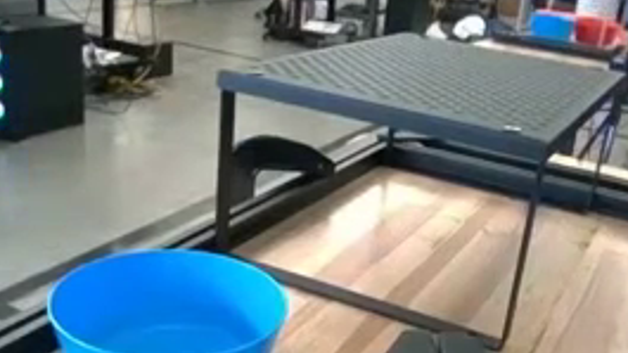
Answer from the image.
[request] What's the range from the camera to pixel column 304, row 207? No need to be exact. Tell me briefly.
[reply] Pixel column 304, row 207 lies at roughly 0.63 metres from the camera.
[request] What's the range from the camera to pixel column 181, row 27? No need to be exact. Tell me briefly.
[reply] Pixel column 181, row 27 lies at roughly 4.20 metres from the camera.
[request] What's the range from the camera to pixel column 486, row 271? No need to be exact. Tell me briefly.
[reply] Pixel column 486, row 271 lies at roughly 0.55 metres from the camera.
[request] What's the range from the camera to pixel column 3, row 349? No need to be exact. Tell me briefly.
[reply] Pixel column 3, row 349 lies at roughly 0.38 metres from the camera.
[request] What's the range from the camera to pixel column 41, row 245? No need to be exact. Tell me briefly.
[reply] Pixel column 41, row 245 lies at roughly 2.22 metres from the camera.
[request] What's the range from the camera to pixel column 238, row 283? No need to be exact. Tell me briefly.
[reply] Pixel column 238, row 283 lies at roughly 0.43 metres from the camera.
